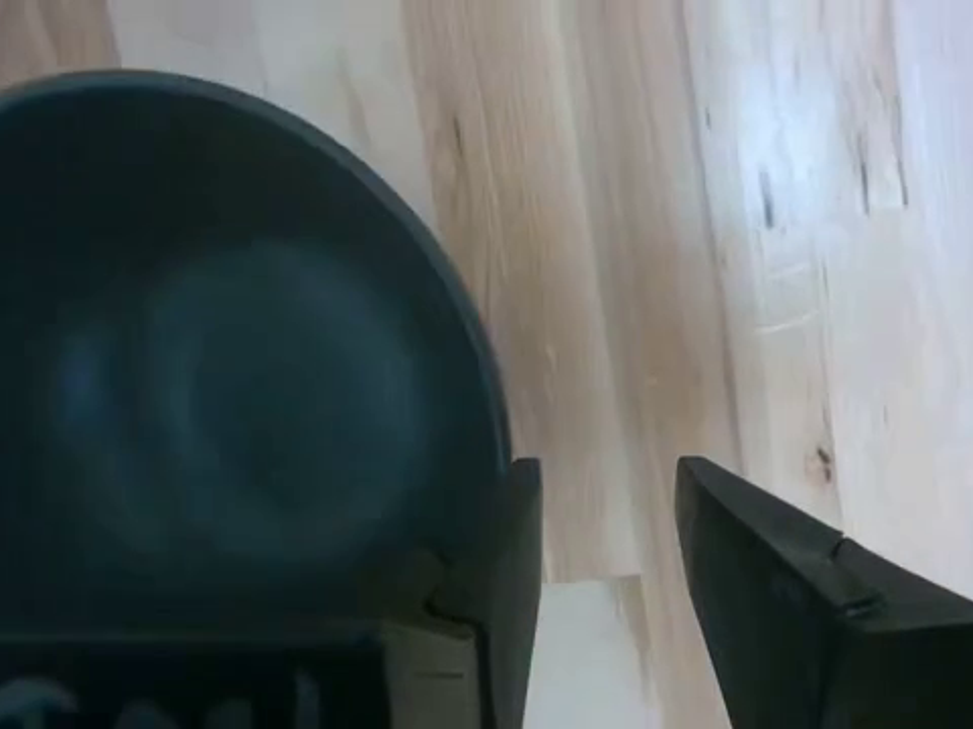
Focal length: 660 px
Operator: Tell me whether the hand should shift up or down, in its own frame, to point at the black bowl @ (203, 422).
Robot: Down.
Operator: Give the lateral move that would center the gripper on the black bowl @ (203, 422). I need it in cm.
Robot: Left: 11.3 centimeters.
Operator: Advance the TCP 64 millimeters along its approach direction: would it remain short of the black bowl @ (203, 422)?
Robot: Yes.
